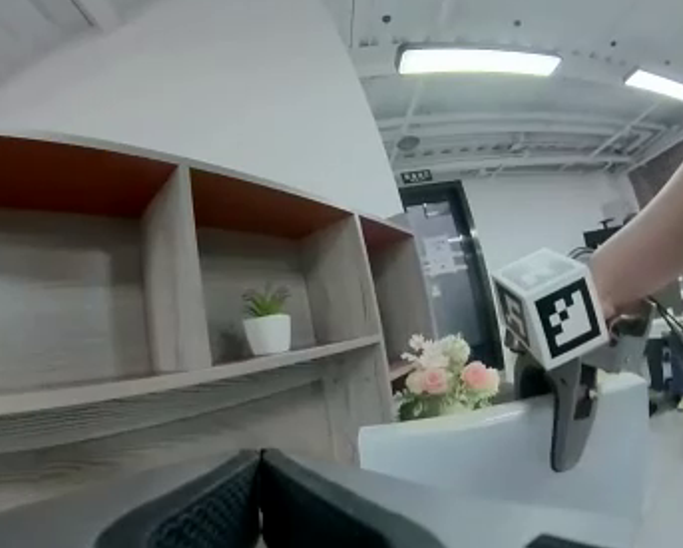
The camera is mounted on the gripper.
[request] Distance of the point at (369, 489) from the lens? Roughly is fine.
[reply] roughly 8 centimetres
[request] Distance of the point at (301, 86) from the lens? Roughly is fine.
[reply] roughly 93 centimetres
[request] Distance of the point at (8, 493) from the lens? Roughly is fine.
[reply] roughly 13 centimetres
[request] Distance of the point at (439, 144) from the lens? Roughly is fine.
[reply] roughly 337 centimetres
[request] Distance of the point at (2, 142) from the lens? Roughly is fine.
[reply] roughly 13 centimetres
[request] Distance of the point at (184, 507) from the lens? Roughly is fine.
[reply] roughly 5 centimetres
